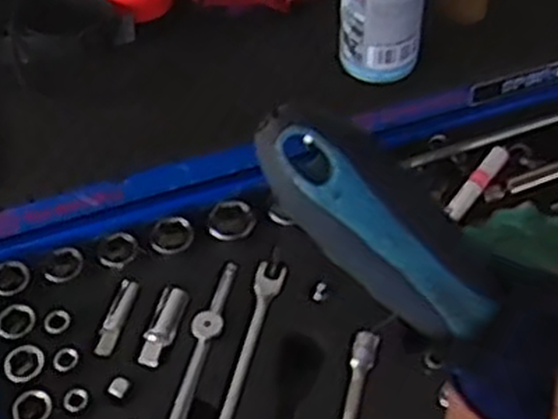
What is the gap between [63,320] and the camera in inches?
27.00

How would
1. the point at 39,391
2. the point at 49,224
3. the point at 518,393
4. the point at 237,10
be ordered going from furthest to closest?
the point at 237,10, the point at 49,224, the point at 39,391, the point at 518,393

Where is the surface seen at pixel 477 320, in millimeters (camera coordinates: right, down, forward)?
(62, 34, 283)

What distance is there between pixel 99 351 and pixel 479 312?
44.7 centimetres

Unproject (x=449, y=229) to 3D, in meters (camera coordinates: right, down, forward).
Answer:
(0.053, 0.006, 0.283)

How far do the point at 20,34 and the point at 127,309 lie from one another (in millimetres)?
248

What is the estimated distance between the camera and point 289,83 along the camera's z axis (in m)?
0.846

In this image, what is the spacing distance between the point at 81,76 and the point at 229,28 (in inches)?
5.72

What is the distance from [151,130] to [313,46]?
190mm

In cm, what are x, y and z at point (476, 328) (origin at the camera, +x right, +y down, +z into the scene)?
(6.2, 3.7, 28.4)

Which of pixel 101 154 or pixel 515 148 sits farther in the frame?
pixel 515 148

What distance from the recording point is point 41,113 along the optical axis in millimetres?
722

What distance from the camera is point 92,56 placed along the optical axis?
0.752 meters

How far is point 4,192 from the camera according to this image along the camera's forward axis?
67.0 cm

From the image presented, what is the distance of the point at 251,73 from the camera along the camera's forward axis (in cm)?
83.4

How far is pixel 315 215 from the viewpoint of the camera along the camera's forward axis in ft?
0.885

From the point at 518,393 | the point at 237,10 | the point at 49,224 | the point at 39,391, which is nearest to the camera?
the point at 518,393

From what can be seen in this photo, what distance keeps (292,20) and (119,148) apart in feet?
0.685

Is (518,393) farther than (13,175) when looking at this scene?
No

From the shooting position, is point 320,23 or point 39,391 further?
point 320,23

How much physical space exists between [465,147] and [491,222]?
9.0 centimetres

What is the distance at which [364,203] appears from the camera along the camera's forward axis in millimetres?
265

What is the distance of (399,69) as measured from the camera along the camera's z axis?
2.436 ft
